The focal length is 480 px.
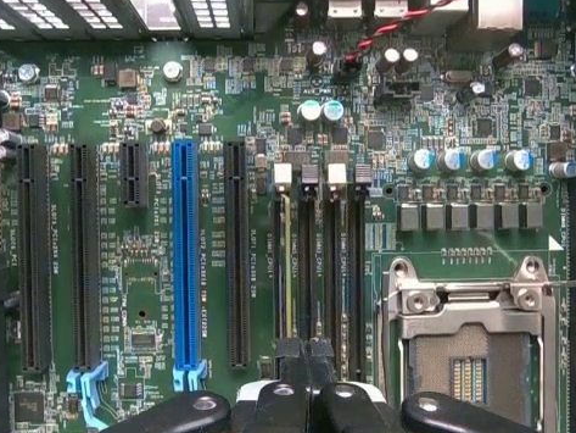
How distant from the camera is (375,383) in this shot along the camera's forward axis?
202 millimetres

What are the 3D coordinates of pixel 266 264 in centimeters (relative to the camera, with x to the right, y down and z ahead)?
(-0.9, 1.9, 19.9)

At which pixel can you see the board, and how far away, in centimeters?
[189,142], 18.5 centimeters

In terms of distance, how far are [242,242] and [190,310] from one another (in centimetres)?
3.4

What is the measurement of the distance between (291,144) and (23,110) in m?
0.11

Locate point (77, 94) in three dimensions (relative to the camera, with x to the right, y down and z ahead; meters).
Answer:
(-0.086, -0.050, 0.191)

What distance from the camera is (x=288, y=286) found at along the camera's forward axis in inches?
7.74

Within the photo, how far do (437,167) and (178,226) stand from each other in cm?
10.9

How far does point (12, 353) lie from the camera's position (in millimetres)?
195

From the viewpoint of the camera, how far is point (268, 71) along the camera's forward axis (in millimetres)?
195

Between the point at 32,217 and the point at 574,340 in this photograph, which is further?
the point at 574,340

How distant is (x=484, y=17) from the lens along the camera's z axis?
170 millimetres

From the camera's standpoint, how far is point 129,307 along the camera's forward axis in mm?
197

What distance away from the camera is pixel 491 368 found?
204 millimetres

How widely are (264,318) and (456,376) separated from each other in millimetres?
83

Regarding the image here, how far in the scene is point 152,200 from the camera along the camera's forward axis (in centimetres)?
19.5
